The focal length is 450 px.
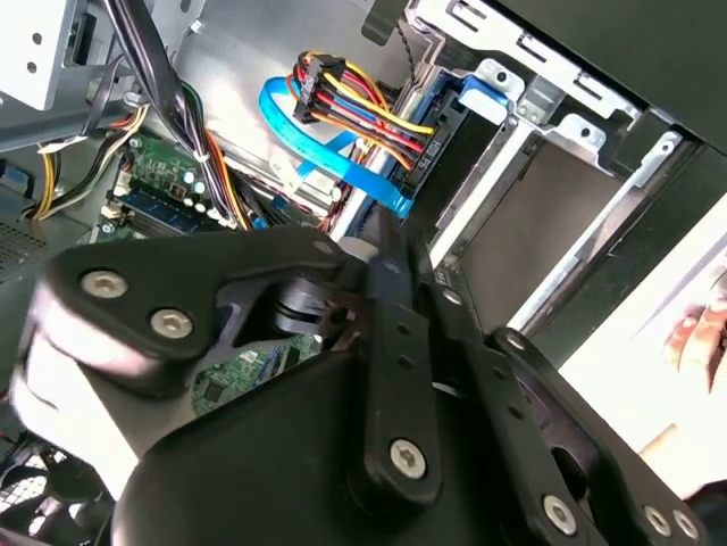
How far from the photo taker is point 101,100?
23.3 cm

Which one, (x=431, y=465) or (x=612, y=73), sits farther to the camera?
(x=612, y=73)

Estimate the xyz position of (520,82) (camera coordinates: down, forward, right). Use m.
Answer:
(-0.062, 0.149, 0.053)

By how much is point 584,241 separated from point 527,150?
155mm

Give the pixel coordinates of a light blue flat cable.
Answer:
(323, 154)

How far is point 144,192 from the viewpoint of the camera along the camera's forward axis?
1.041 feet

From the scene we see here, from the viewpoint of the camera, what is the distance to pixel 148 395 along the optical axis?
70mm

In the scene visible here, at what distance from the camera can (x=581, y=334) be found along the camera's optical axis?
6.79 inches

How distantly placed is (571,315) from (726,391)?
0.828 feet

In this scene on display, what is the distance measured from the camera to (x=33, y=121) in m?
0.210

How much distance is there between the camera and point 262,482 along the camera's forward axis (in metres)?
0.061

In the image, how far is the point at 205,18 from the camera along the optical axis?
0.291m

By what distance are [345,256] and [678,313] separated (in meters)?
0.356

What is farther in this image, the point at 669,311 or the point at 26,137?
the point at 669,311

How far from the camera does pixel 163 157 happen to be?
315 mm

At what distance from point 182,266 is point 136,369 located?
2.4 cm

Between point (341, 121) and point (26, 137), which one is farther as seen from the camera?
point (26, 137)

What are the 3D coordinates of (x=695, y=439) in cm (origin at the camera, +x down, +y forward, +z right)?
(15.7, 41.1, 30.9)
